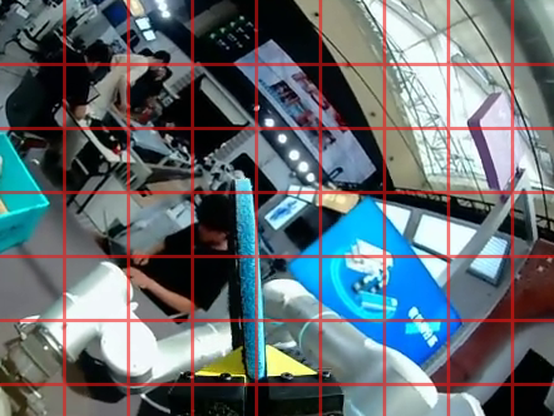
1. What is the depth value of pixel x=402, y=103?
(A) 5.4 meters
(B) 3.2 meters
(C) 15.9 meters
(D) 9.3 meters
A
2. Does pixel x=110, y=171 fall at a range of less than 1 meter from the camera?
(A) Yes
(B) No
B
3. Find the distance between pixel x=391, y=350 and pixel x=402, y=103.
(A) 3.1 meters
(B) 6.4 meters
B
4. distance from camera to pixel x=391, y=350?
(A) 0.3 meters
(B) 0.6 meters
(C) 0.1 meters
A
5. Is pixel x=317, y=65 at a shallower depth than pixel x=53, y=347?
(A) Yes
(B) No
B
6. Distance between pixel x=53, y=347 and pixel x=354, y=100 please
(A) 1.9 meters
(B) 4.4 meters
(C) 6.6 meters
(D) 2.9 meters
C
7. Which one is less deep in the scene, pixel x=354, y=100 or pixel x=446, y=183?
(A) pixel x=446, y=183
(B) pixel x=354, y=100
A
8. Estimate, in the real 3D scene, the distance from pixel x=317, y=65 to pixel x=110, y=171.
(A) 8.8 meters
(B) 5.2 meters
B
